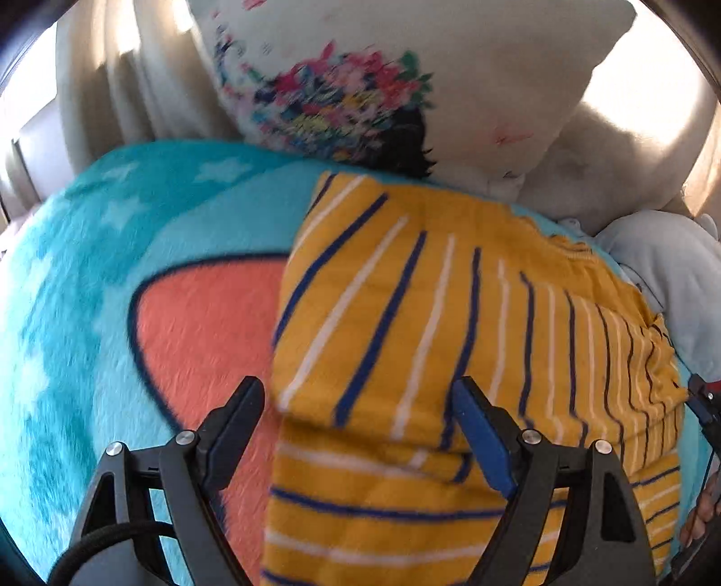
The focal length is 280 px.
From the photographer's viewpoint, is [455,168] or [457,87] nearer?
[457,87]

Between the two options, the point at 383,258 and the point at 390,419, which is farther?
the point at 383,258

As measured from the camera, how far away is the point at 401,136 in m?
0.193

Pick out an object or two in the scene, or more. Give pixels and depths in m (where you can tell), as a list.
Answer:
- teal blanket (90,293)
- white pillow (405,67): 0.134 m

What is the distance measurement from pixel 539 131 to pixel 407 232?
0.166m

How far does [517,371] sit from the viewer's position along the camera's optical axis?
0.413 ft

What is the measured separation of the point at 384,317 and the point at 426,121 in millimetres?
159

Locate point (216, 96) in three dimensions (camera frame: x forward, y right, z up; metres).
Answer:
(0.244, -0.180, 0.263)

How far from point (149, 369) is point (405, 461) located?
136 millimetres

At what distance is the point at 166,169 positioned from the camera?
0.220 meters

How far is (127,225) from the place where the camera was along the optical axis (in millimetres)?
168

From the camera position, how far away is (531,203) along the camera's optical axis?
1.077 ft

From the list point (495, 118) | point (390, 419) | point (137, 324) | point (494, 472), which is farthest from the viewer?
point (495, 118)

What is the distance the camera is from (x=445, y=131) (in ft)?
0.600

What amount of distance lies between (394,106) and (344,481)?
0.230m

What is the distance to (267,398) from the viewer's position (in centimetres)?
12.2

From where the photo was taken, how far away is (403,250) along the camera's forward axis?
163mm

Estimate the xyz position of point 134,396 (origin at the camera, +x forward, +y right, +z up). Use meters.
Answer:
(0.105, -0.118, -0.049)
